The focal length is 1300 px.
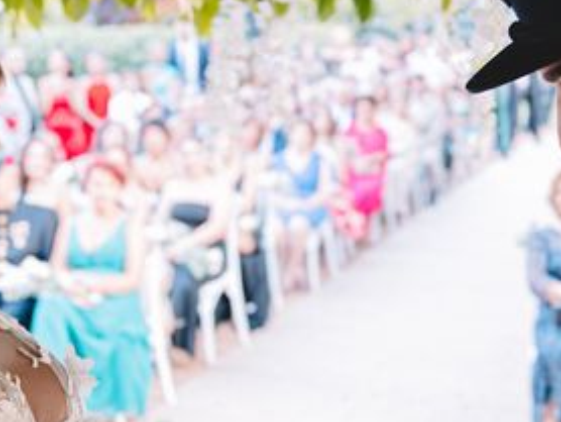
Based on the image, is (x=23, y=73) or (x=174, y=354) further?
(x=23, y=73)

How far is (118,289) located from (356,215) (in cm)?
482

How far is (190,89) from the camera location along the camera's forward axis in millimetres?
12671

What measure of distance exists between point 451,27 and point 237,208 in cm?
527

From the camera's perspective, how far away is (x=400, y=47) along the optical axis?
67.7ft

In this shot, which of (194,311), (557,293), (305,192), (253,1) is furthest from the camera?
(305,192)

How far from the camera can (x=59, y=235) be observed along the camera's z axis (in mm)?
7482

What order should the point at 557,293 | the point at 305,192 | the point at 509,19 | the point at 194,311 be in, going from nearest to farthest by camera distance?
the point at 509,19, the point at 557,293, the point at 194,311, the point at 305,192

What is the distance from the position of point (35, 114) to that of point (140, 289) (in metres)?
5.74

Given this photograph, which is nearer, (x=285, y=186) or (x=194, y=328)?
(x=194, y=328)

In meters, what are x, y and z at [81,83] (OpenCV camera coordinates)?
(-1.90, -1.21, 12.55)

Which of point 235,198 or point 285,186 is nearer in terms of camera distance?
point 235,198

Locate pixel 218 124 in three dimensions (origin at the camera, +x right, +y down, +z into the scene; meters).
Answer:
(-0.27, -0.38, 5.74)

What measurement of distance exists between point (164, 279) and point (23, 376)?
252 inches

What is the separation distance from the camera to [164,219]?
897cm

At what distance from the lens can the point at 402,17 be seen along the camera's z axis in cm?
2767

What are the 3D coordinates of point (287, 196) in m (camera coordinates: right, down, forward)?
(0.06, -0.12, 10.99)

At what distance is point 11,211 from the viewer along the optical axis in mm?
7534

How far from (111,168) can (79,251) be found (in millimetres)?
510

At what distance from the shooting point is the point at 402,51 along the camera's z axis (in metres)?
20.3

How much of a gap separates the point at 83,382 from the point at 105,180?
5200 millimetres

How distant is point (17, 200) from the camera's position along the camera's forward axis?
7619 mm

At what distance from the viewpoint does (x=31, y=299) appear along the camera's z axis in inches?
292
